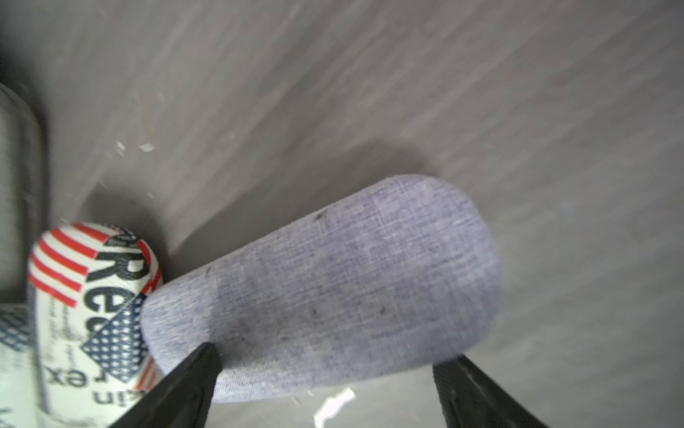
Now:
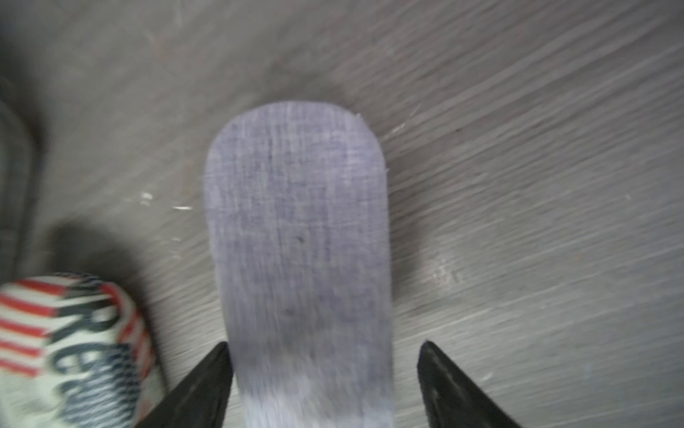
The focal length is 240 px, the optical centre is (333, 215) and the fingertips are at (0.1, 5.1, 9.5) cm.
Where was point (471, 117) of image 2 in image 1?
out of view
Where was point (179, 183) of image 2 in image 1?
[141, 126]
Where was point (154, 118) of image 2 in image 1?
[115, 76]
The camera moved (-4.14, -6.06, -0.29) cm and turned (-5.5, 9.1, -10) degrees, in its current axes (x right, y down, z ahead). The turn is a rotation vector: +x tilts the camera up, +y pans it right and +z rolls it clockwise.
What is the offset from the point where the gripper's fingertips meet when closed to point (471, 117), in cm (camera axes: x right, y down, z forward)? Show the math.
Match in image 1: out of view, so can't triangulate
Estimated depth ~ 8.9 cm
Right of the camera ~ 5.2 cm
Down from the camera ~ -3.4 cm
From the fingertips = (right, down, depth) - fingertips = (5.2, -3.4, 8.9) - (0.1, 5.1, 9.5) = (5.1, -8.5, -0.6) cm
Is that point where the fingertips would close? no
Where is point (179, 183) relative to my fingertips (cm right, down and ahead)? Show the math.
Match in image 1: (141, 126)
Lens distortion: small
Corrected for the turn = (141, 126) rotated by (5.5, -9.1, 10) degrees = (81, 38)
Disparity in y = 38 - 183 = -145 px
Pixels from centre = 38 - 215 = -177 px
Depth = (focal length * move down - pixels from centre * move ahead) / disparity = (240 * (-6.06) - (-177) * (-0.29)) / (-145) = (-1454.4 - 51.33) / (-145) = -1505.73 / (-145) = 10.4 cm
Right of the camera = (x - centre x) * depth / focal length = (179 - 333) * 10.4 / 240 = -6.7 cm
Down from the camera = (y - centre y) * depth / focal length = (183 - 215) * 10.4 / 240 = -1.4 cm
From the fingertips = (right, down, depth) - fingertips = (-6.7, -1.4, 10.4) - (0.1, 5.1, 9.5) = (-6.8, -6.5, 0.9) cm
Is that point where the fingertips would close? no
